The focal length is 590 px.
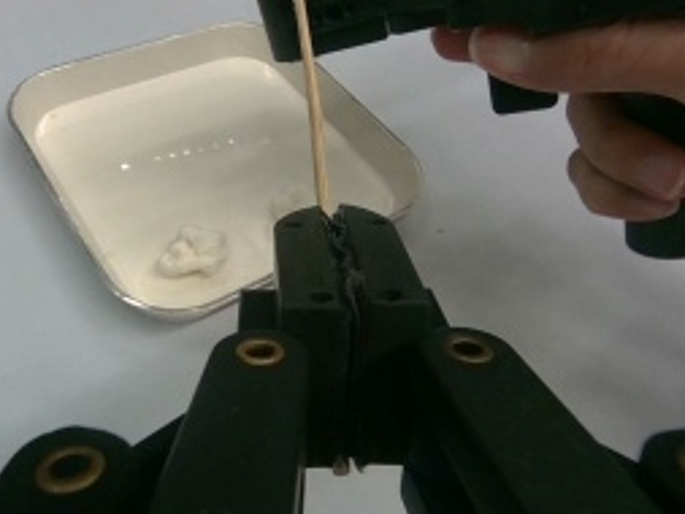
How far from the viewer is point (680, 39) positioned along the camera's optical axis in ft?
0.462

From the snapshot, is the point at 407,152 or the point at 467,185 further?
the point at 467,185

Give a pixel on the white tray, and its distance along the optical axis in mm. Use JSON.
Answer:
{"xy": [55, 85], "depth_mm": 263}

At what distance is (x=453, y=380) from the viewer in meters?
0.070

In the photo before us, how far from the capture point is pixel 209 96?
0.298 metres

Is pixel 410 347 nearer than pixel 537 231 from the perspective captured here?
Yes

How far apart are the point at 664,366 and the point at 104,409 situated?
22.4 centimetres

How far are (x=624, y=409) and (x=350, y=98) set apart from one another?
0.181 meters

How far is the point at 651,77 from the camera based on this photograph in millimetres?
146

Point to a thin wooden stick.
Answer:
[315, 106]

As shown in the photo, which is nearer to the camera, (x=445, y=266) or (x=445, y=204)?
(x=445, y=266)

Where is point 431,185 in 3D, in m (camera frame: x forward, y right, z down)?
(0.297, 0.043, -0.036)

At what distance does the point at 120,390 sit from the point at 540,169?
23.8cm

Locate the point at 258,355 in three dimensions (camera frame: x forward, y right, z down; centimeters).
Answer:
(7.5, -1.1, 1.3)

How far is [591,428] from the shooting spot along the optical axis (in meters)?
0.236

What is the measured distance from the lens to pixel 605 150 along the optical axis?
0.178 meters

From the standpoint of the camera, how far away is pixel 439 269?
0.266 metres

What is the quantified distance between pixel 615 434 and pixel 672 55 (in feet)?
0.492

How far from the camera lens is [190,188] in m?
0.259
